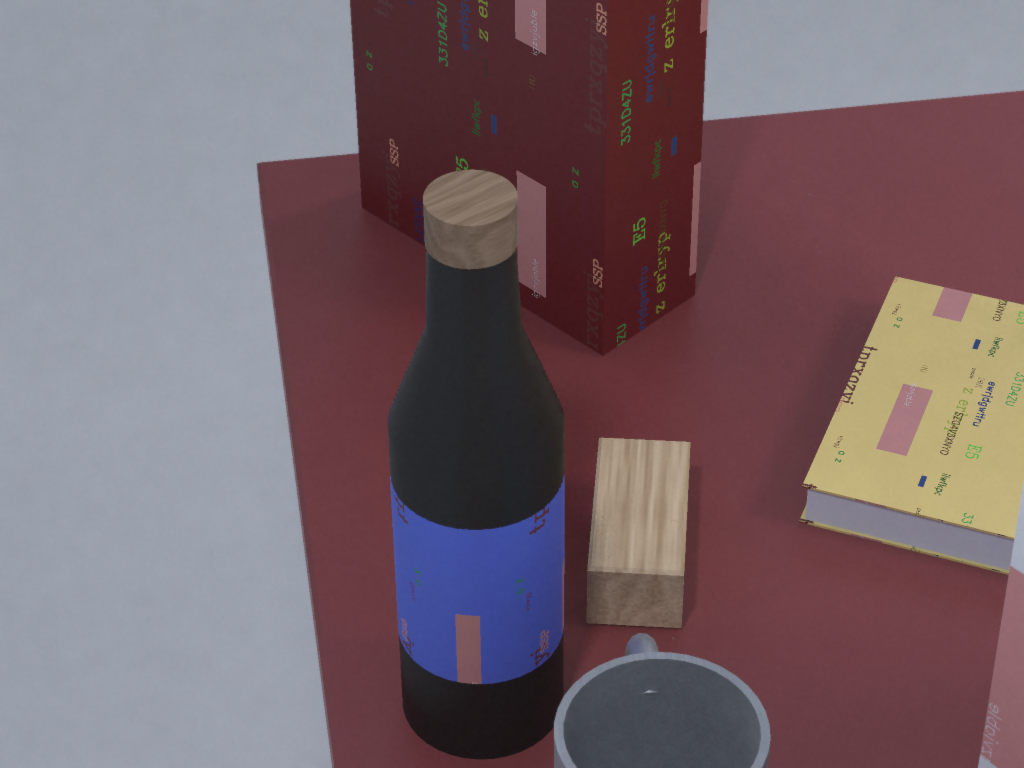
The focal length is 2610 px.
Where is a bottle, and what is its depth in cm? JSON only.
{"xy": [477, 491], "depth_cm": 86.4}
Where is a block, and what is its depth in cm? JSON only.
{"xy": [638, 533], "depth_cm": 99.5}
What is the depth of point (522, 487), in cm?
86.9
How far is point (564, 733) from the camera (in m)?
0.835
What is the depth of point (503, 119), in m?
1.093
